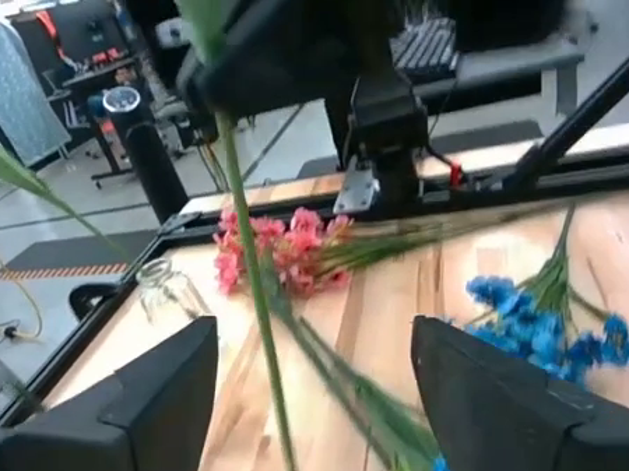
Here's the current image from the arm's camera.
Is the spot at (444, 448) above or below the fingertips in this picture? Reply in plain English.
In the picture, the spot at (444, 448) is below the fingertips.
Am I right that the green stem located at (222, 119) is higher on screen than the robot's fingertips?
Yes.
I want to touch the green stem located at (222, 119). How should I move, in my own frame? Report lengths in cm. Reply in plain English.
It needs 2.6 cm left, 4.7 cm up and 4.7 cm forward.
